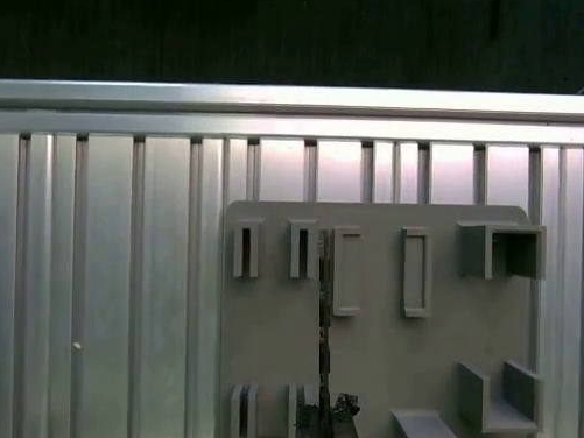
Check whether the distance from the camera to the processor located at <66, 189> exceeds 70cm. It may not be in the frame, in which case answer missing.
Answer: missing
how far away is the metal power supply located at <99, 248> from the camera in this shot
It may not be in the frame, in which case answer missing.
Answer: missing
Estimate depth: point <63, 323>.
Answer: 31.4cm
